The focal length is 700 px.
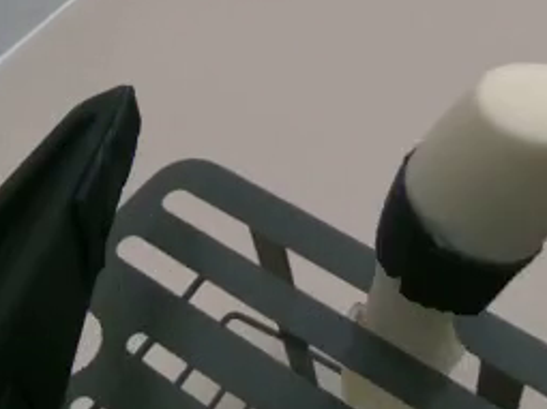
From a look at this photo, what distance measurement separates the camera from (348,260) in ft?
0.582

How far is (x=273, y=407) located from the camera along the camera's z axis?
6.29 inches

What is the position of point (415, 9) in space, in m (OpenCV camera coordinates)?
(0.128, -0.175, 0.615)

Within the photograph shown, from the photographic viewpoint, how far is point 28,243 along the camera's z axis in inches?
3.86

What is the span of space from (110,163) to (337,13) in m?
0.540

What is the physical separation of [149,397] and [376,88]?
424mm

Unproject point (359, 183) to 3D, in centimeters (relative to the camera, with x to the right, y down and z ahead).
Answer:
(6.0, -1.5, 48.3)

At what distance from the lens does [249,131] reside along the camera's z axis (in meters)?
0.544

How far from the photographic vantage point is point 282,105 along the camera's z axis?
557mm

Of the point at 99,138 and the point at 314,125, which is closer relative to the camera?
the point at 99,138

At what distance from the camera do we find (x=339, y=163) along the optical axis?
500 millimetres

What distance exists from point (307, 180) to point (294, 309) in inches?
12.82

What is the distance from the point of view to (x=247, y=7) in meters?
0.661

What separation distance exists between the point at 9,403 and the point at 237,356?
8.4 centimetres

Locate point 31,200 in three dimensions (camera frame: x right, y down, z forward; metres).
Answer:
(-0.034, -0.001, 0.105)

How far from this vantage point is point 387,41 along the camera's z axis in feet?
1.946

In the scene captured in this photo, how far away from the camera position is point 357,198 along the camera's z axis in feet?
1.553

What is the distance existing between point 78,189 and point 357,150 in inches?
16.07
